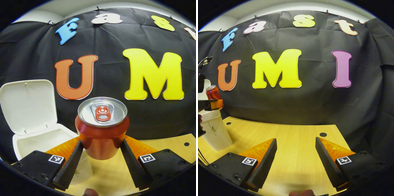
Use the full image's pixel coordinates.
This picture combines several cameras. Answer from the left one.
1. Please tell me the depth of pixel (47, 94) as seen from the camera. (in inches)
~10.7 in
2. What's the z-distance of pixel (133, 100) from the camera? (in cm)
~42.3 cm
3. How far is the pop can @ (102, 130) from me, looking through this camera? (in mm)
~82 mm
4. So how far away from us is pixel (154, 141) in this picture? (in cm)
~43.3 cm
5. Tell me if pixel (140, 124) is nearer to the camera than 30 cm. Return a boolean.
False
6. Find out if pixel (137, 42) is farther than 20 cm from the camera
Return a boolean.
True
